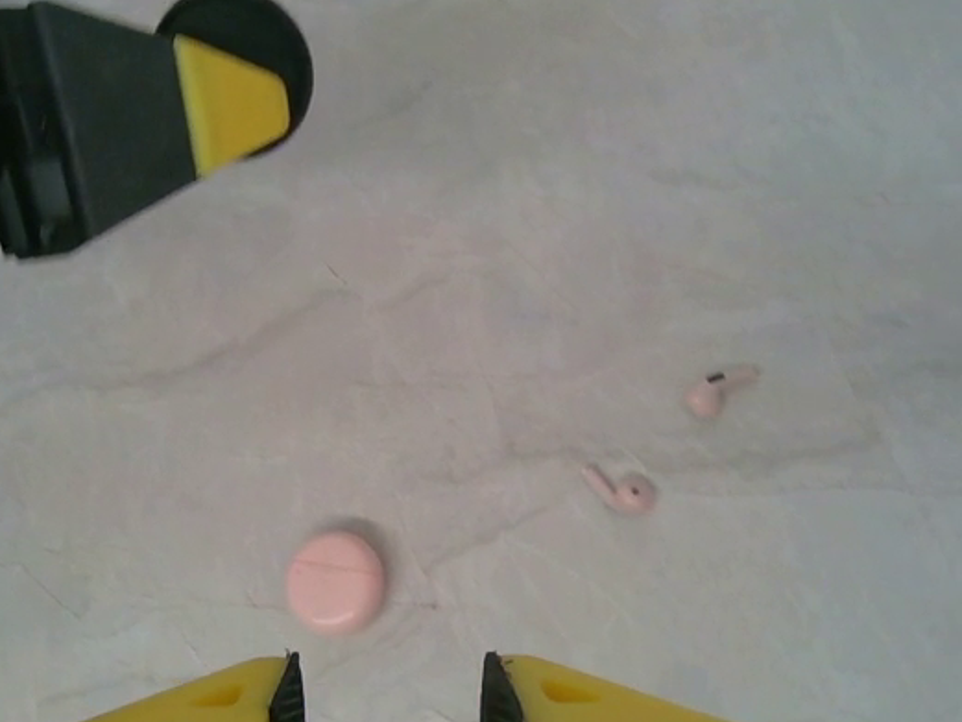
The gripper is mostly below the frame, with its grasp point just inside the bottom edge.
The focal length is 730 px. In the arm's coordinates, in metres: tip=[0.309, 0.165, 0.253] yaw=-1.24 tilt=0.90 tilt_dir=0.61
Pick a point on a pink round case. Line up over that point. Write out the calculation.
Pink round case: pixel (336, 580)
Spot straight below the gripper: (577, 713)
Offset right in the picture ≈ -0.102 m
Offset up in the picture ≈ 0.058 m
Picture right, in the arm's axes = (cos(yaw), sin(yaw)) = (cos(-1.24), sin(-1.24)) = (0.325, -0.946)
Picture up, in the arm's axes = (-sin(yaw), cos(yaw)) = (0.946, 0.325)
Move = offset right × picture right + offset up × picture up = -0.102 × (0.325, -0.946) + 0.058 × (0.946, 0.325) = (0.022, 0.115) m
New position = tip + move = (0.309, 0.165) + (0.022, 0.115) = (0.331, 0.280) m
Length of the move = √(0.022² + 0.115²) = 0.117 m
Lined up before the move (within 0.02 m)? 0.117 ≥ 0.02, so no
